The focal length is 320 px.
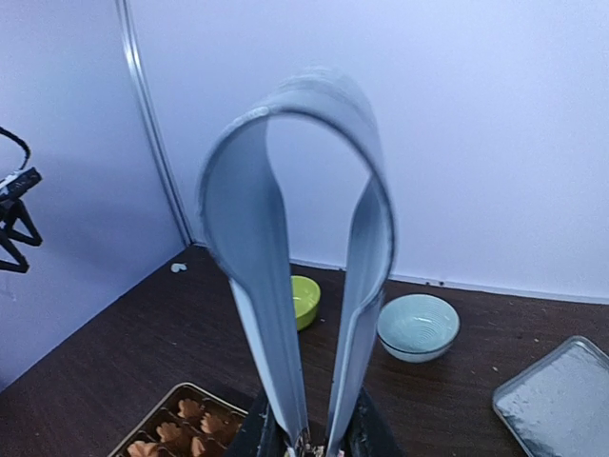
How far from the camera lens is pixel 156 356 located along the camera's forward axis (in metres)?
0.486

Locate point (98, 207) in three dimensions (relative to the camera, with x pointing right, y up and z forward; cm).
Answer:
(-51.2, 4.6, 66.9)

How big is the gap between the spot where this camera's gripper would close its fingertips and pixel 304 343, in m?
0.406

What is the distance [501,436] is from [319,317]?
0.338 m

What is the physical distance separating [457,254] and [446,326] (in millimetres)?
166

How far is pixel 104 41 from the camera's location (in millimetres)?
599

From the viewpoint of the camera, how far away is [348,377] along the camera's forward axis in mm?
60

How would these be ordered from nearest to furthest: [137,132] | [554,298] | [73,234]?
[554,298] < [73,234] < [137,132]

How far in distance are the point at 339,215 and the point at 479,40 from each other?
393 mm

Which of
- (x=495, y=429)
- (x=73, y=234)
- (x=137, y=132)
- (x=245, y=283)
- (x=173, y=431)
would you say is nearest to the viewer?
(x=245, y=283)

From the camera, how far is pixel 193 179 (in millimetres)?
798

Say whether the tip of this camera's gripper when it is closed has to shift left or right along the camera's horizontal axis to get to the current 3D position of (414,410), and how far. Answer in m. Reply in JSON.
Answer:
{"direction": "right", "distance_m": 0.126}

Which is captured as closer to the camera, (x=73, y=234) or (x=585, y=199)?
(x=585, y=199)

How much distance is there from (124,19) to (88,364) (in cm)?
81.5

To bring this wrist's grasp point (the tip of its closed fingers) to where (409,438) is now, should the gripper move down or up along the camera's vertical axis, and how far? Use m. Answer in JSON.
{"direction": "down", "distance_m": 0.187}

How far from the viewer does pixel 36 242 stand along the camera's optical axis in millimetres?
398

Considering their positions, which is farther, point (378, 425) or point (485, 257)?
point (485, 257)

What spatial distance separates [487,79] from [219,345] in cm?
58.0

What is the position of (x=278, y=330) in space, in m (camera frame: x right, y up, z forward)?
(-0.006, -0.021, 0.062)

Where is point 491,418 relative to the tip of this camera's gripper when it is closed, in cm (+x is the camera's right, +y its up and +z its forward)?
(21.3, -17.2, 20.0)

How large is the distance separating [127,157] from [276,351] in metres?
0.828

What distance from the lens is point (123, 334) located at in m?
0.547

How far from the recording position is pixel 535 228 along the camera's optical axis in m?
0.424

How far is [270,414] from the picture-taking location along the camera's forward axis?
2.60 inches

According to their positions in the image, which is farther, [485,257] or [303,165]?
[303,165]

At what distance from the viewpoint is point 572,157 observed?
1.145 feet

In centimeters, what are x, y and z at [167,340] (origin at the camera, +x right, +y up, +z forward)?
(-25.7, -20.8, 52.5)
